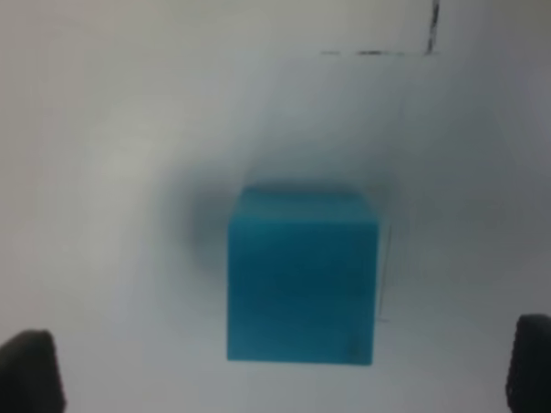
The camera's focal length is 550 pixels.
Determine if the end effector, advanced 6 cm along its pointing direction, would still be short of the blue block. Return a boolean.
False

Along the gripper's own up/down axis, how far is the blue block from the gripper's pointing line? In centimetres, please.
Up 0.8 cm.

